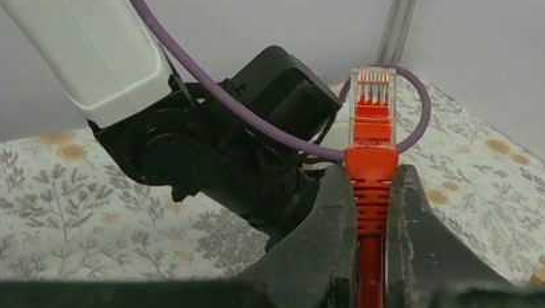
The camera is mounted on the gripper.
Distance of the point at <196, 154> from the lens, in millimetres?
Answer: Maybe 383 mm.
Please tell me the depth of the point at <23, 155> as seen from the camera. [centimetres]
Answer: The camera is 67.3 cm from the point at <23, 155>.
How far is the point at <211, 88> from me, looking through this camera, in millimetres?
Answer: About 359 mm.
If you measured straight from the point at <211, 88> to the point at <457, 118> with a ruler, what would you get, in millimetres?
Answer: ~642 mm
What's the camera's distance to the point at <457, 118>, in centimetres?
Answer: Maybe 90.5 cm.
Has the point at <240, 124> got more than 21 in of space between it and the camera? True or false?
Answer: False.
